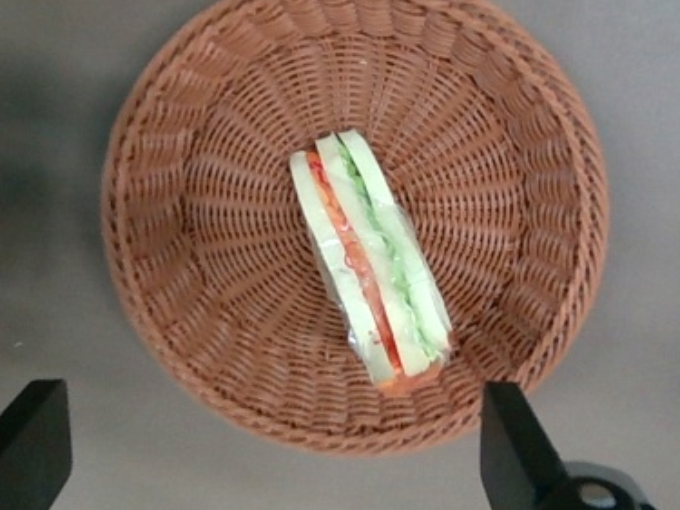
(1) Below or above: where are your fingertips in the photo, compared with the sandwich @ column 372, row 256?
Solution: In the photo, the fingertips are below the sandwich @ column 372, row 256.
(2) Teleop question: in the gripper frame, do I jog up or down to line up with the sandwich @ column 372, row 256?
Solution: Go down.
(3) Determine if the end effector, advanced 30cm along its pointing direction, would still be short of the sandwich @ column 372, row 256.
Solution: no
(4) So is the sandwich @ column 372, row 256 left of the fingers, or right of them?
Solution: Should be right.
